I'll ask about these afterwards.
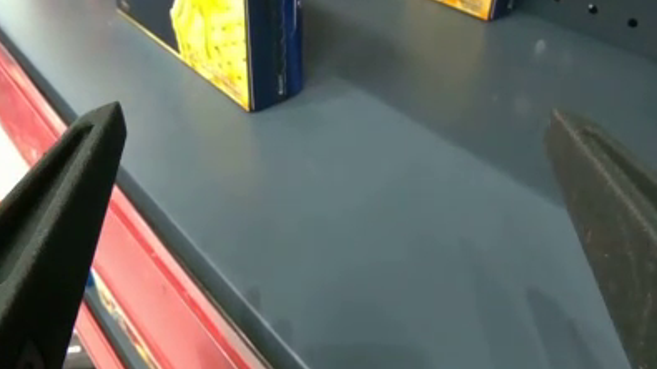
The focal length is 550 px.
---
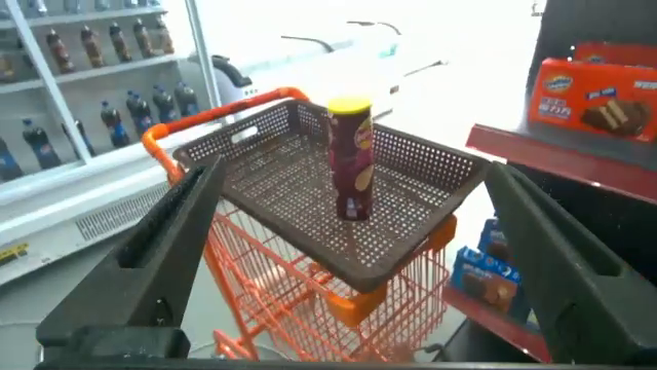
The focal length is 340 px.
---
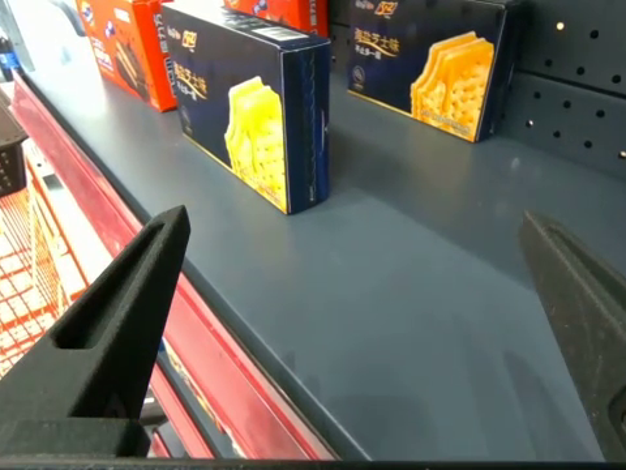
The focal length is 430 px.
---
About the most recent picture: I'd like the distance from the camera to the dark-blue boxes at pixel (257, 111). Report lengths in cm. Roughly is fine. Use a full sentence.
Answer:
The camera sees the dark-blue boxes at pixel (257, 111) at a depth of 35 cm.
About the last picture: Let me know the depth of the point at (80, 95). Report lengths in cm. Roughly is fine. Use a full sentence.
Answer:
Along the camera's viewing axis, the point at (80, 95) is 59 cm out.
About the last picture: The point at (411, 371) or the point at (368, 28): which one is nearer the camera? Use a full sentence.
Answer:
Checking the point at (411, 371) against the point at (368, 28), the one with less depth is the point at (411, 371).
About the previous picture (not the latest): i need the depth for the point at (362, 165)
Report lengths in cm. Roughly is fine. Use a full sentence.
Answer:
The point at (362, 165) has a depth from the camera of 53 cm.
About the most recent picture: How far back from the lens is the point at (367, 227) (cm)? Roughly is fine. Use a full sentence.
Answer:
Relative to the camera, the point at (367, 227) sits at a depth of 36 cm.
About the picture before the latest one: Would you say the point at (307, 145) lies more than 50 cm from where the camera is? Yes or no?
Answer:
yes
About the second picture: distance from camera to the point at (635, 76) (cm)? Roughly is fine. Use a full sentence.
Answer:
The distance between the lens and the point at (635, 76) is 49 cm.
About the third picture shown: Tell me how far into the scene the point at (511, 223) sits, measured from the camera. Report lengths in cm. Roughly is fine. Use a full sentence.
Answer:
The camera depth at the point at (511, 223) is 36 cm.
